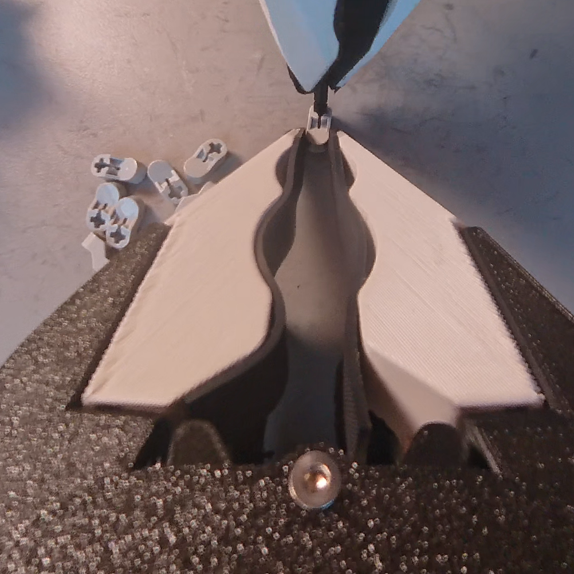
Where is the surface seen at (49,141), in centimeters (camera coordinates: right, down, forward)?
(-7.8, -5.0, 15.3)

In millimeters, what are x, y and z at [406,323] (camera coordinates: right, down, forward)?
(20, 5, 77)

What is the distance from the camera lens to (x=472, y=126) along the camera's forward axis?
0.145m

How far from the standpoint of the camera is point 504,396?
2.66 inches

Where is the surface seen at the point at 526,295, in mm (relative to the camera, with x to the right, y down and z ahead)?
(42, 1, 80)

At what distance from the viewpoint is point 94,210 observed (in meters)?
0.146

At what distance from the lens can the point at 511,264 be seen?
8.5 centimetres

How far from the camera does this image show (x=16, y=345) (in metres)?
0.153

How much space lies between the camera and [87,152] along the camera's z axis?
15.2 cm

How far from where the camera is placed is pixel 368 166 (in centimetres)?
11.1

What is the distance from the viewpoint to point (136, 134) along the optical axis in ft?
0.497

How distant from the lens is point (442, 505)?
5.5cm
